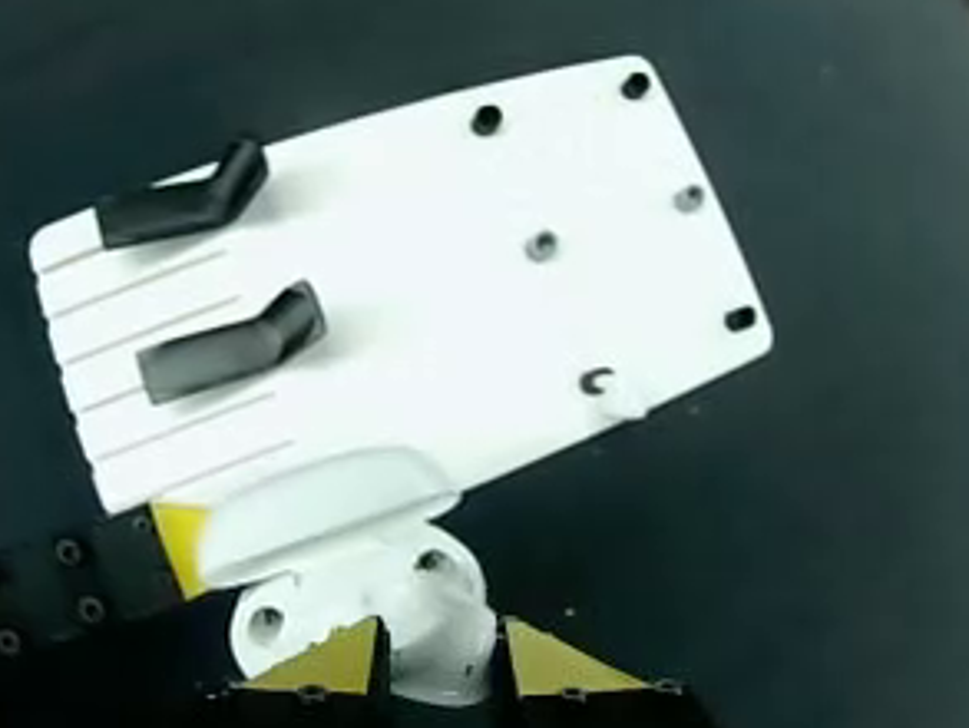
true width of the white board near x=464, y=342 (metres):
0.157
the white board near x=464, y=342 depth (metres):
0.277
